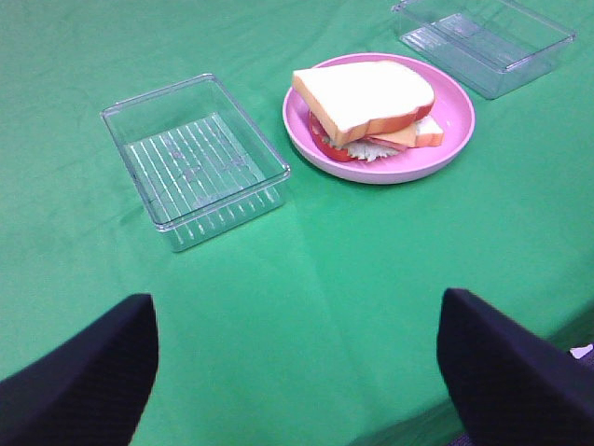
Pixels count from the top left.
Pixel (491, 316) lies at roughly 0.102 m from the camera.
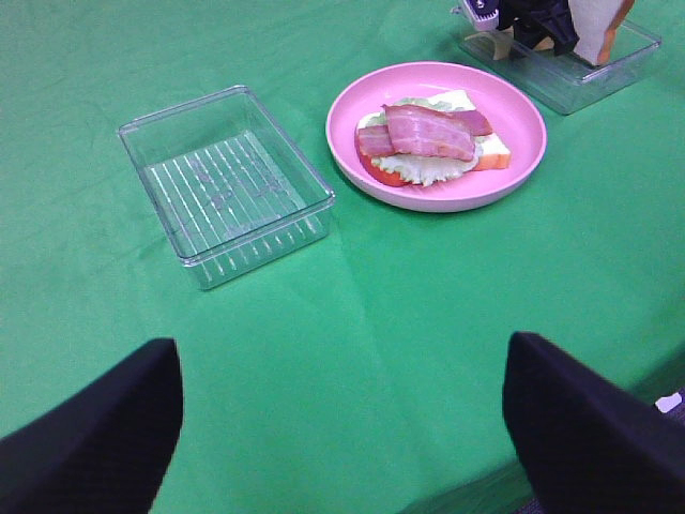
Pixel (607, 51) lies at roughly 0.607 m from the camera.
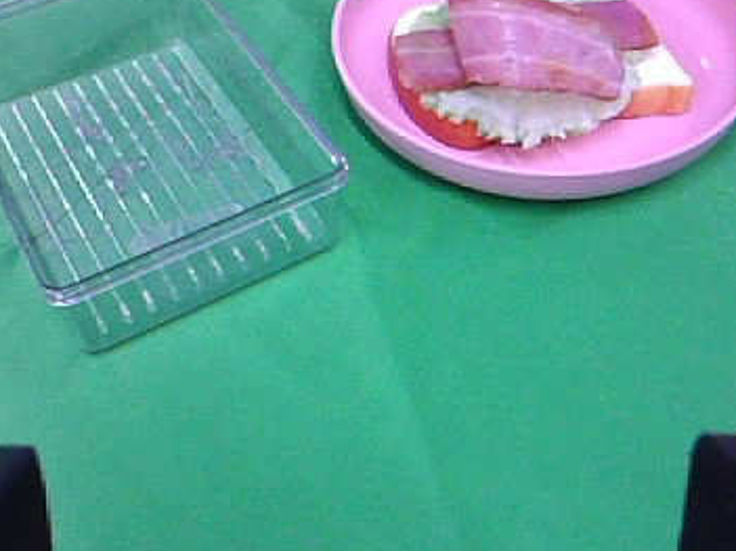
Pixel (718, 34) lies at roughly 0.525 m from the camera.
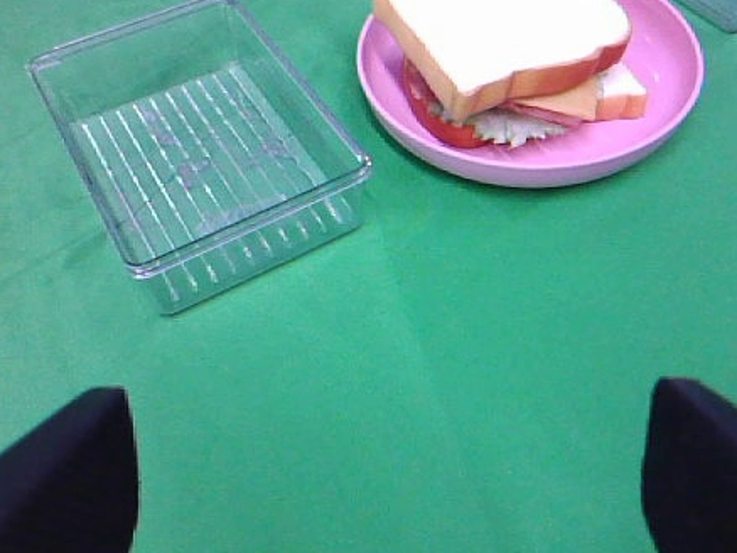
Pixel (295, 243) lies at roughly 0.450 m from the camera.
